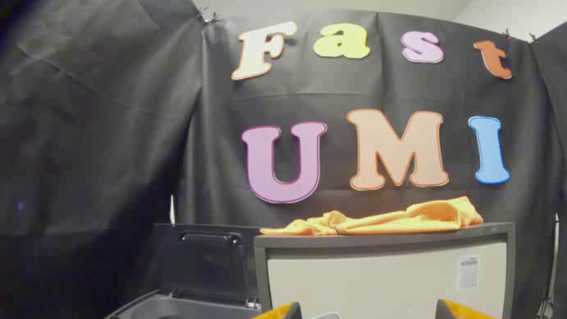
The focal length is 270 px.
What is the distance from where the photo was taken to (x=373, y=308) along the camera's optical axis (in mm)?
287

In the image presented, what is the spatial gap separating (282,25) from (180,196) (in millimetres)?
924

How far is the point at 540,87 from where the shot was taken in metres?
0.81

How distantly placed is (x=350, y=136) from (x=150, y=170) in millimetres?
688

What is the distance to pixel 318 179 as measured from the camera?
0.90m

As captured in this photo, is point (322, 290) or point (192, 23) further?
point (192, 23)

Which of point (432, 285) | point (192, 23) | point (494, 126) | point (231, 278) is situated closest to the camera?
point (432, 285)

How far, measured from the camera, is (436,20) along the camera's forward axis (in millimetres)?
1034

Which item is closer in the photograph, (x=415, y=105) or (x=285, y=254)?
(x=285, y=254)

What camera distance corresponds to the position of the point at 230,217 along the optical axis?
92.7 cm

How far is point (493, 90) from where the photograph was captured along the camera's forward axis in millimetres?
885

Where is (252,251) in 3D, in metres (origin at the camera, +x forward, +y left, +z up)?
(0.643, 0.090, -0.255)

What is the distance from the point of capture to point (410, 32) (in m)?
1.02

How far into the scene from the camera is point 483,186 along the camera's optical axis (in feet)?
2.61

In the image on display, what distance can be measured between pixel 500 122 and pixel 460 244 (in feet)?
2.95

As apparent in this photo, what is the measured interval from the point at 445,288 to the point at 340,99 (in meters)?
0.82

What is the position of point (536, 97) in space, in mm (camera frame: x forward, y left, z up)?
(811, -1110, 402)

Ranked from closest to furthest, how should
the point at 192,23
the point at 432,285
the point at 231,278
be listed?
1. the point at 432,285
2. the point at 231,278
3. the point at 192,23

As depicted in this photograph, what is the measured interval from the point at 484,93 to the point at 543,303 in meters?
1.21

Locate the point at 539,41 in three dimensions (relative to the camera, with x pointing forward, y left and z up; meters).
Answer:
(0.830, -1.260, 0.851)

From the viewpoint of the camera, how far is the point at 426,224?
0.32 meters

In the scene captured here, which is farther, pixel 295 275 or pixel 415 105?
pixel 415 105

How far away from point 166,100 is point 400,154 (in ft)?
2.88
